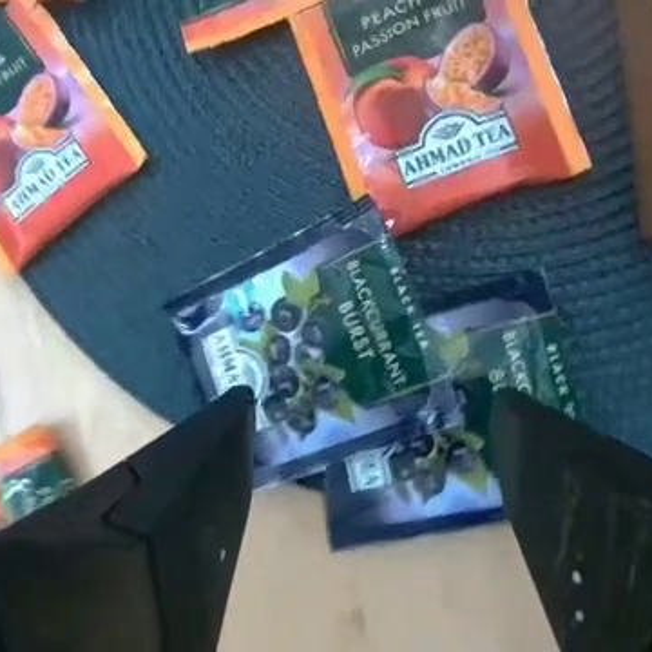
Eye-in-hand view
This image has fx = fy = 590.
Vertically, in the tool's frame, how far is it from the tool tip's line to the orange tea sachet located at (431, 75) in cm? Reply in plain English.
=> Target offset 6.4 cm up.
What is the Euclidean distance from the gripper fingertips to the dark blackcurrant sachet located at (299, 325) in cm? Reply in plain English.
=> About 7.0 cm straight-line.
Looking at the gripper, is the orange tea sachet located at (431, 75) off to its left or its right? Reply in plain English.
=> The orange tea sachet located at (431, 75)? right.
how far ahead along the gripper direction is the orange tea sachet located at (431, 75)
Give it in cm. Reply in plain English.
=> 8.8 cm or so.
